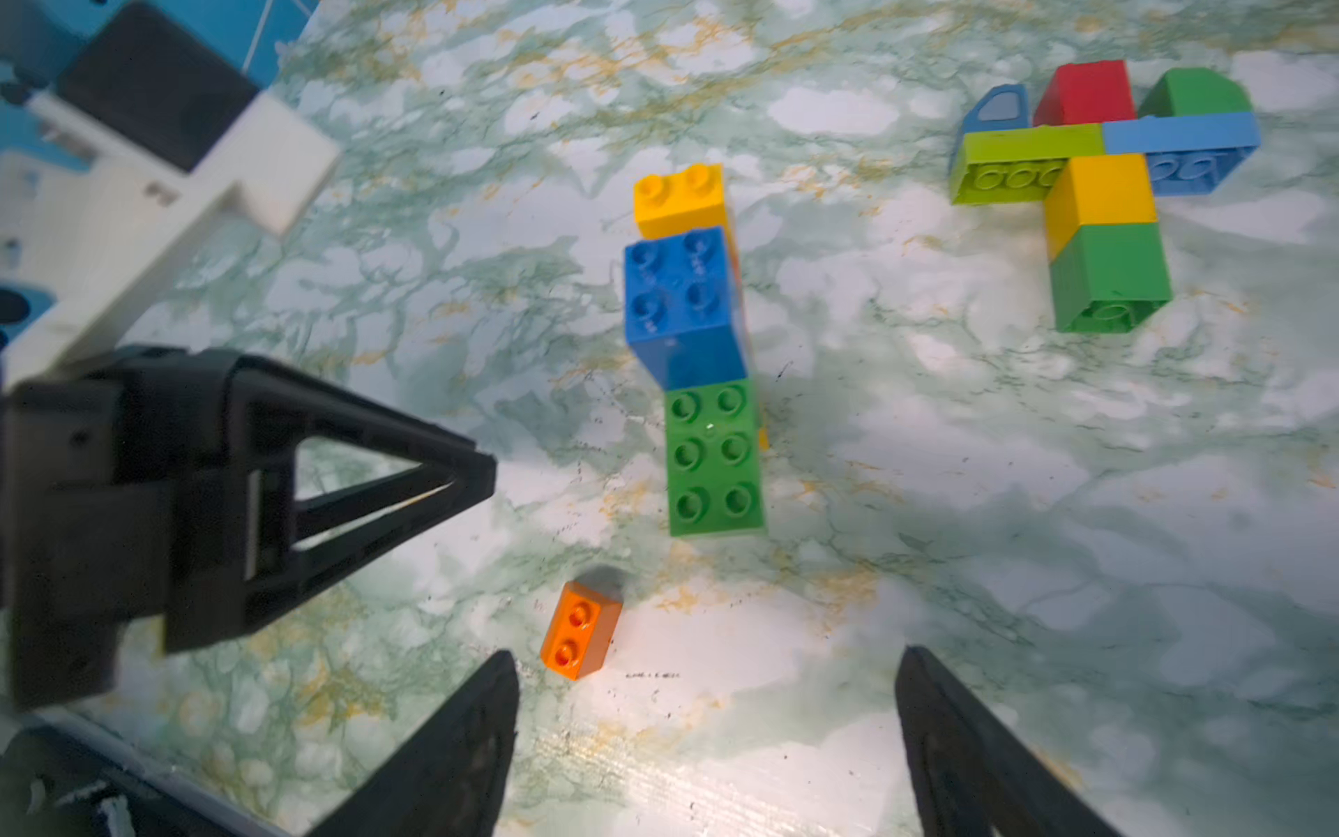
Imagine walking toward the camera from a point far beyond both objects along its line of sight. Which would you reach first, the yellow brick at pixel <1104, 187> or the green brick at pixel <713, 466>?
A. the yellow brick
B. the green brick
-> A
Suppose the yellow brick at pixel <1104, 187> and the blue brick at pixel <681, 309> swapped spots. In the image, which side of the blue brick at pixel <681, 309> would the yellow brick at pixel <1104, 187> then be on: left or right?
A. right
B. left
-> B
If the photo is revealed on screen with a downward wipe, which of the yellow brick at pixel <1104, 187> or the green brick at pixel <713, 466> shows up first?
A. the green brick
B. the yellow brick
-> B
If you rotated the image a full 360 degrees, which side of the orange brick at pixel <574, 649> would the yellow brick at pixel <1104, 187> be on, right or left?
A. left
B. right
-> B
